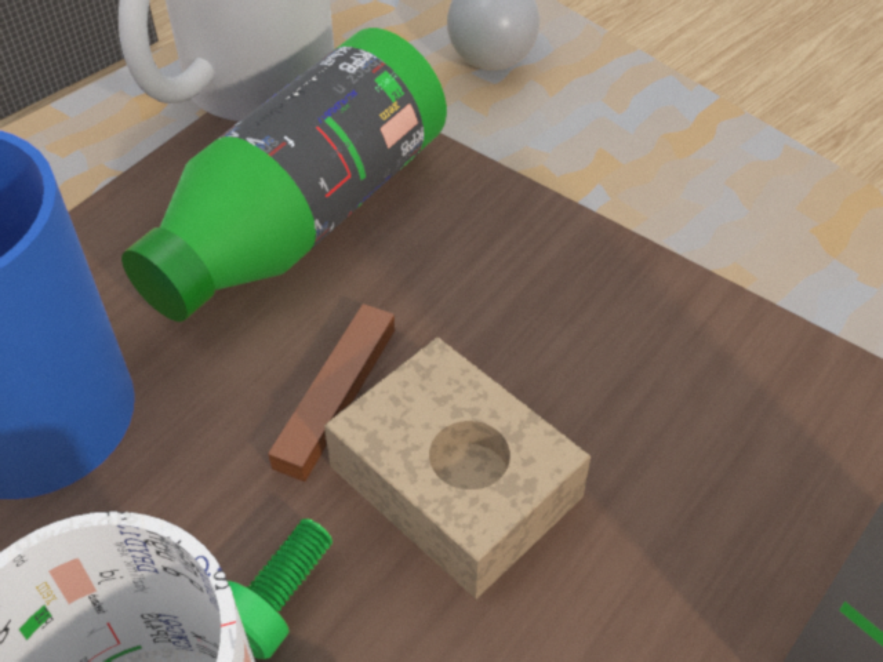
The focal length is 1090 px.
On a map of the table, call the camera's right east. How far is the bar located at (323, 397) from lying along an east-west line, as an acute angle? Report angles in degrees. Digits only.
66
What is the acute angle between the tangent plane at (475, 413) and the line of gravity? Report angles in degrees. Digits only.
89
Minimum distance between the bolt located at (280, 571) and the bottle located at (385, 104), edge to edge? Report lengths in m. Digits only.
0.08
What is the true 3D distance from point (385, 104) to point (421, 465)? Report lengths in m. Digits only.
0.14
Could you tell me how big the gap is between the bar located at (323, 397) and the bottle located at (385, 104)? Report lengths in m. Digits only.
0.03
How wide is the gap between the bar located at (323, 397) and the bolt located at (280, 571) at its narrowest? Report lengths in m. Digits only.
0.02
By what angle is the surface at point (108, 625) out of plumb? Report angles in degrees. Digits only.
0
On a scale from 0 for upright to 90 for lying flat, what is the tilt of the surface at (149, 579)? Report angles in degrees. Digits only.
0
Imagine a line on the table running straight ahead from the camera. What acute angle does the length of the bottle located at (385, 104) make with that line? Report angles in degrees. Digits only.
37
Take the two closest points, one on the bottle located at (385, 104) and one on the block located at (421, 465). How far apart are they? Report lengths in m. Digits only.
0.06
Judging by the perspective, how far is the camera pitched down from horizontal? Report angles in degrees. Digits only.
51
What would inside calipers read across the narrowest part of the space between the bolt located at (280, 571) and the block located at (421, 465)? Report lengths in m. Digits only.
0.02
